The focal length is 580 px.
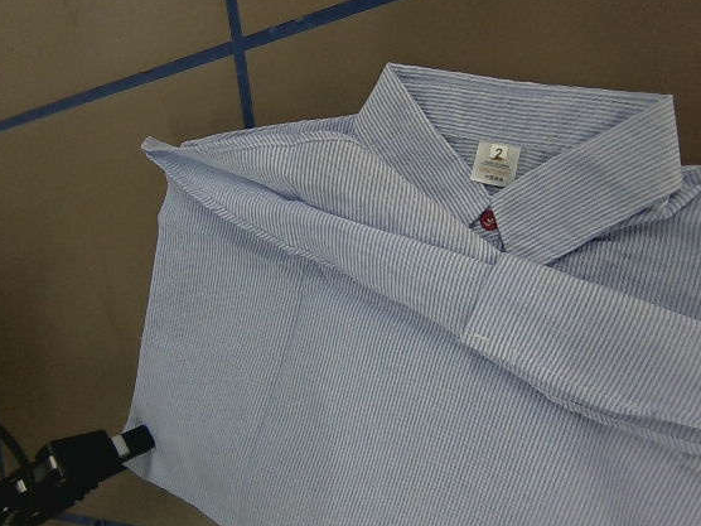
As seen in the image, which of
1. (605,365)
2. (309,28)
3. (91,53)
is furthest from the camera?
(91,53)

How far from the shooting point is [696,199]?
0.971 ft

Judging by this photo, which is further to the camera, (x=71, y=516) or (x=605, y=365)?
(x=71, y=516)

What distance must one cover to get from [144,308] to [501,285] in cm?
31.8

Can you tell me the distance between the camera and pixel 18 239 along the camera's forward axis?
576 millimetres

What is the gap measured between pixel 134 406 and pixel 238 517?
12.9cm

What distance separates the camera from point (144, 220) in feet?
1.605

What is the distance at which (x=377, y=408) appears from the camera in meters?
0.379

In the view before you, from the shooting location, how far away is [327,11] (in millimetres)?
386

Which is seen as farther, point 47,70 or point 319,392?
point 47,70

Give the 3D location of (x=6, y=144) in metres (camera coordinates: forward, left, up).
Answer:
(0.568, 0.333, 0.115)

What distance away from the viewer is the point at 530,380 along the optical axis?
0.325m

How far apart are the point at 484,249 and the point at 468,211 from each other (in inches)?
1.05

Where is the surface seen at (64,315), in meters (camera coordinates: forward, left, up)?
(0.555, 0.269, -0.050)

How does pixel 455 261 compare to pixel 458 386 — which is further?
pixel 458 386

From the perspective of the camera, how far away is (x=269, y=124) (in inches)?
16.44

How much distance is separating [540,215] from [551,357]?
0.262 feet

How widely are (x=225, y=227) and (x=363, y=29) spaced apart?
0.171 m

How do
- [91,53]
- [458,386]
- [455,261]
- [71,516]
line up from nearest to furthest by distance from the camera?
[455,261] → [458,386] → [91,53] → [71,516]

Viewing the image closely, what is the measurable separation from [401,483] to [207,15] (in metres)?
0.359

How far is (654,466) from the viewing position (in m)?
0.311

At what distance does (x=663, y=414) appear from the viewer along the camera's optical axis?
287 mm

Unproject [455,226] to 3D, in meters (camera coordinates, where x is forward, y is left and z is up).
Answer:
(0.338, -0.061, 0.021)
